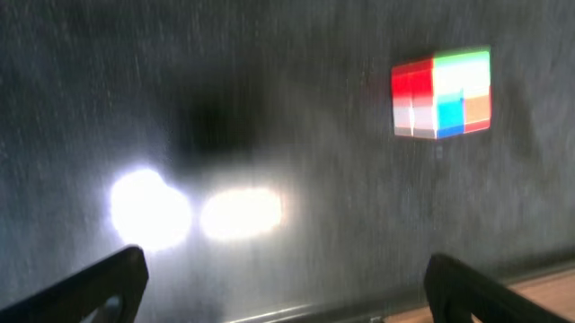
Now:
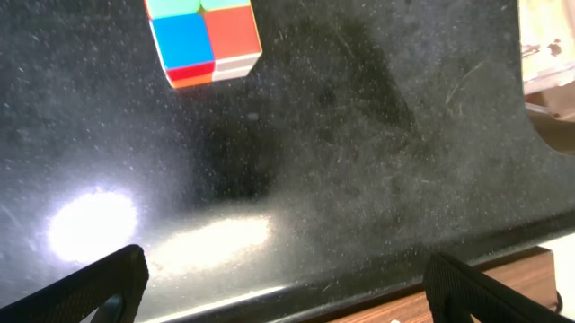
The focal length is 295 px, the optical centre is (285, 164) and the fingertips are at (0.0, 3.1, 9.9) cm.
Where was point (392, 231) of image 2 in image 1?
[514, 236]
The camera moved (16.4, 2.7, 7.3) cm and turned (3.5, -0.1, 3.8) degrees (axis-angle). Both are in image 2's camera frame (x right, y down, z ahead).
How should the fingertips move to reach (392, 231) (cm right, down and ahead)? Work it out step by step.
Match in image 1: (514, 236)
Lens distortion: small
Corrected for the turn = (514, 236) rotated by (-3.5, 0.1, -3.8) degrees = (523, 240)
Shift in x = 523 - 392 = 131 px
Pixels from centre = 523 - 285 = 238 px
Depth = (focal length * move right - pixels from centre * move ahead) / shift = (295 * 16.4 - 238 * 7.3) / 131 = (4838 - 1737.4) / 131 = 3100.6 / 131 = 23.7 cm
Right of the camera = (x - centre x) * depth / focal length = (392 - 285) * 23.7 / 295 = 8.6 cm
Down from the camera = (y - centre y) * depth / focal length = (231 - 164) * 23.7 / 295 = 5.4 cm
From the fingertips = (right, down, depth) - fingertips = (8.6, 5.4, 23.7) - (0.0, 3.1, 9.9) = (8.6, 2.3, 13.8) cm
Between the fingers? no
